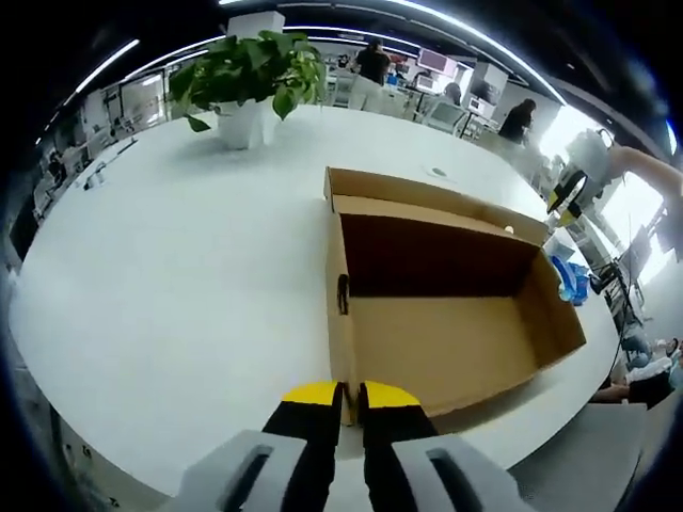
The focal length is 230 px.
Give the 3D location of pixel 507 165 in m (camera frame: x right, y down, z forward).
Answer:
(0.792, -0.572, 0.842)

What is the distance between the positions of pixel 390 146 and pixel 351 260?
0.489 metres

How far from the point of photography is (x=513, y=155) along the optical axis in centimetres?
232.2

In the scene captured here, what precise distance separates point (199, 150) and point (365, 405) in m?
0.623

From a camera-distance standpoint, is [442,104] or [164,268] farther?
[442,104]

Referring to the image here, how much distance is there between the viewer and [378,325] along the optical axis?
0.720ft

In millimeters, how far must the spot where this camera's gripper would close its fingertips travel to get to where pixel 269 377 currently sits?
95

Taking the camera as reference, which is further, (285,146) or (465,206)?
(285,146)

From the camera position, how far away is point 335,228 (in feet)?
0.535

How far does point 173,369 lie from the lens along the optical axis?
0.152 m

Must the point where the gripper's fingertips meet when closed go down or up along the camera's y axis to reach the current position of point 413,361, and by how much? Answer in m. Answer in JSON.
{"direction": "down", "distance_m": 0.031}

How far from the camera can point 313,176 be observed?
370mm

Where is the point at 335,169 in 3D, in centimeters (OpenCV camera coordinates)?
(-2.3, -14.9, 28.3)

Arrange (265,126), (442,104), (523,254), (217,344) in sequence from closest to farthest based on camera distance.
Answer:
(217,344), (523,254), (265,126), (442,104)

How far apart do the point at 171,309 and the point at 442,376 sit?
0.971 feet

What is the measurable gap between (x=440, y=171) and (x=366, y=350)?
1.659 ft

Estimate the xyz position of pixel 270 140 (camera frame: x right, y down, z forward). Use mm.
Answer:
(-202, -339, 454)

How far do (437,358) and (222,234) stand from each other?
299 mm

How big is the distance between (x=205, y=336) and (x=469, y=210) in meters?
0.429

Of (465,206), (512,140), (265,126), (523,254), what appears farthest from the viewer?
(512,140)

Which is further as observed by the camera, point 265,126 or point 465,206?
point 265,126

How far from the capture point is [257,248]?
0.256 meters

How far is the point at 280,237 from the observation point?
27.2 cm

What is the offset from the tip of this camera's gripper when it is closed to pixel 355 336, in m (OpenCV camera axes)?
(0.006, 0.005, 0.084)

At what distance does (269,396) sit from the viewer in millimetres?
165

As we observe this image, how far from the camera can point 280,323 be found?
208 millimetres

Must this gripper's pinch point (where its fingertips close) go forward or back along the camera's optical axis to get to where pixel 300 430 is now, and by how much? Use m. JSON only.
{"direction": "back", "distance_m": 0.060}
